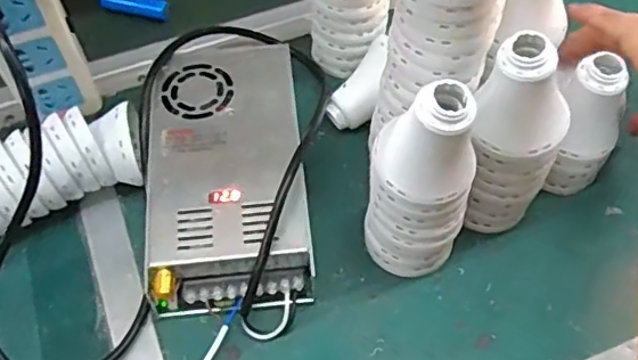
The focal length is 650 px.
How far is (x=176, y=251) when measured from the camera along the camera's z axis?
0.450m

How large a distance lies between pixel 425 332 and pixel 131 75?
354 mm

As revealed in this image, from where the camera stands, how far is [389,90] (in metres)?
0.460

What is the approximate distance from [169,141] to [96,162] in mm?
56

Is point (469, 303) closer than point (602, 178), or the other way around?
point (469, 303)

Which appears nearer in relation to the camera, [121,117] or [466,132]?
[466,132]

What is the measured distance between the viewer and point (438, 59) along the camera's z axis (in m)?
0.411

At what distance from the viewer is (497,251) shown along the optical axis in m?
0.499

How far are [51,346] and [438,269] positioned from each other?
0.290 metres

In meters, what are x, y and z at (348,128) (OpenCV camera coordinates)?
(0.025, -0.044, 0.556)

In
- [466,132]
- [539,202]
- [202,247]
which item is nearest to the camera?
[466,132]

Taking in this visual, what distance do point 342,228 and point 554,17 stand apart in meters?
0.217

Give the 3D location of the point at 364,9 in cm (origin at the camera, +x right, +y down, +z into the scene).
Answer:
(3.7, -14.0, 53.1)

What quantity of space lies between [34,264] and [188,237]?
0.136 metres

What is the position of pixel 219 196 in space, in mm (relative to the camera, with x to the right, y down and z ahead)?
(-72, 12, 469)

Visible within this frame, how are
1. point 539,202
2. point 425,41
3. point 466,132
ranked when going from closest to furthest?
point 466,132
point 425,41
point 539,202

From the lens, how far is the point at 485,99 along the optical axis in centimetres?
41.0

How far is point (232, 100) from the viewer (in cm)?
52.2

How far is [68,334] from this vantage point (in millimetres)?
475

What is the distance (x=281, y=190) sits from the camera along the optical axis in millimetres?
445

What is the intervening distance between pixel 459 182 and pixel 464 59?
7.9 cm

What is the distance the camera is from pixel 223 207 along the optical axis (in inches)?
18.33
